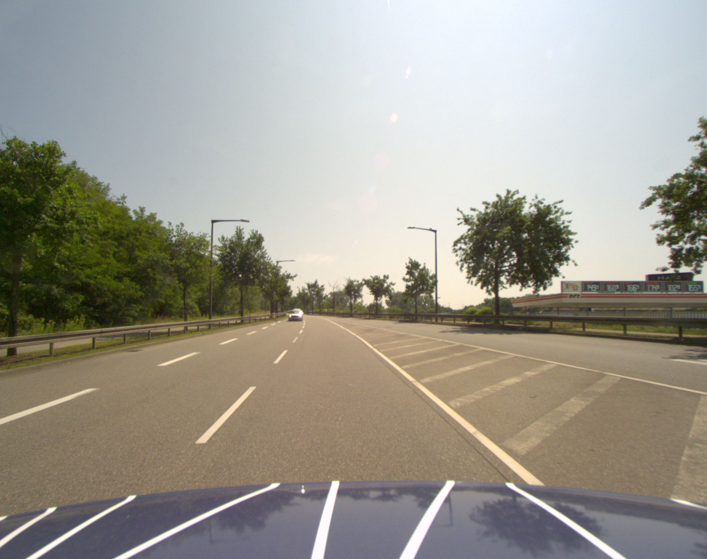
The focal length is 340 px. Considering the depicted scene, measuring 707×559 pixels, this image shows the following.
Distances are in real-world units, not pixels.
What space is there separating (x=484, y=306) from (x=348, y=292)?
1282 inches

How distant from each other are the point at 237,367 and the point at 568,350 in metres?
11.1

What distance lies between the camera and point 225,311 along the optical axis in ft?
145

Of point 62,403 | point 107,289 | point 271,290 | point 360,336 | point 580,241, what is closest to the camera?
point 62,403

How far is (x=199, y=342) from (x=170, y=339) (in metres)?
1.72

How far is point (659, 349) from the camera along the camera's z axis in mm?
11821

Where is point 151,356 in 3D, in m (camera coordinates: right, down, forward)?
(-7.54, 2.88, 12.05)

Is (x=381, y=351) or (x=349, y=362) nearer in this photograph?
(x=349, y=362)

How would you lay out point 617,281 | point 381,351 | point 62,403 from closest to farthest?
point 62,403, point 381,351, point 617,281

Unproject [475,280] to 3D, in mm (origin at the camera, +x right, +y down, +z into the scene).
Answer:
(9183, 184, 26379)

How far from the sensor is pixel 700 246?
44.2 feet

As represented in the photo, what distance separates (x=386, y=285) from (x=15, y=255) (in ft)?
137

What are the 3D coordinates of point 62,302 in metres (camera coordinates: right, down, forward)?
(-16.26, 1.30, 17.99)

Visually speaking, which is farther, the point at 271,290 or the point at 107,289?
the point at 271,290

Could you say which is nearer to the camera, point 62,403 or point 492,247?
point 62,403

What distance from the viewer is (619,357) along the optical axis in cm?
1029

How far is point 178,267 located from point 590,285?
33148 mm

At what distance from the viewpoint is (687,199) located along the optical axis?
1214 cm

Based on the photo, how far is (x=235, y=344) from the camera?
52.4ft

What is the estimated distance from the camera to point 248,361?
10808 mm

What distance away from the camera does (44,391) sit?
6.96 metres

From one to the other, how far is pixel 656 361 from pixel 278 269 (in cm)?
4119

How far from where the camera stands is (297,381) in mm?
7696
